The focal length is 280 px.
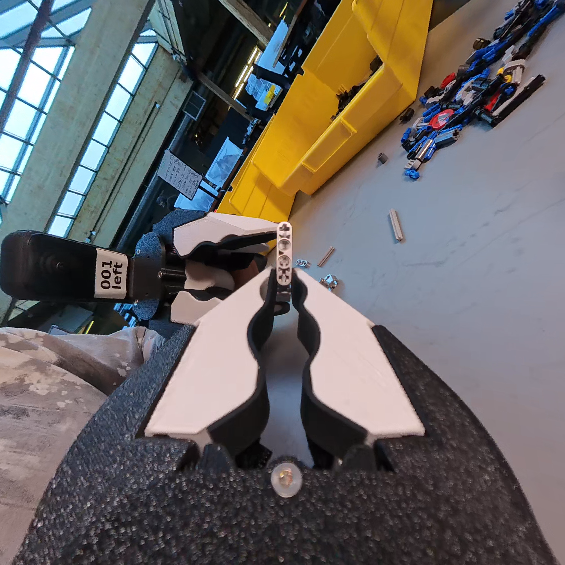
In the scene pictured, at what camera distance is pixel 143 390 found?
2.83 inches

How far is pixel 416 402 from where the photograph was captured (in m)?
0.068

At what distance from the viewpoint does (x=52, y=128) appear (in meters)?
4.305

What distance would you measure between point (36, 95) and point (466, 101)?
7.217 m

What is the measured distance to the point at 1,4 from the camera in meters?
4.270

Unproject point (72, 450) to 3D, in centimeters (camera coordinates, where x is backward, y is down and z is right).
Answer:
(-5.8, 3.7, -4.5)

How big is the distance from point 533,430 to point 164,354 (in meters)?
0.122

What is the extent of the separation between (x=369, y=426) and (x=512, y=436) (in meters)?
0.069

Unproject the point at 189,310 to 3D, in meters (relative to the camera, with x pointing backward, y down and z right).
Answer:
(-0.203, 0.023, -0.067)

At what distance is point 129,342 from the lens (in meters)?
0.421

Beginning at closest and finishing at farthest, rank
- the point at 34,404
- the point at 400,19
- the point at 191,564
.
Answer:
the point at 191,564, the point at 34,404, the point at 400,19

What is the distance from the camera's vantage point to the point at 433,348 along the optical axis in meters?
0.134

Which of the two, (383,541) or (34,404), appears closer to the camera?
(383,541)

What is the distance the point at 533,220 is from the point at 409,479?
5.26 inches

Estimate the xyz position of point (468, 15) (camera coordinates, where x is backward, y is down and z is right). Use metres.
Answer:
(-0.298, -0.264, 0.186)

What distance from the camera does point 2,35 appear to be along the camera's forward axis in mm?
4511

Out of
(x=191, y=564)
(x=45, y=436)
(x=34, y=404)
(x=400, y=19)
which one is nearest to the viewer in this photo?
(x=191, y=564)

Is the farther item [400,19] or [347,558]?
[400,19]

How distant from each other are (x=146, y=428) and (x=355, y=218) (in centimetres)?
25.8

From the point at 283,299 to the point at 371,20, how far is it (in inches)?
11.17

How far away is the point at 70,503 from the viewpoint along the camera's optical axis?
0.049 metres

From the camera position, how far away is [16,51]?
4.653 metres

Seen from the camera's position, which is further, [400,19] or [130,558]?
[400,19]
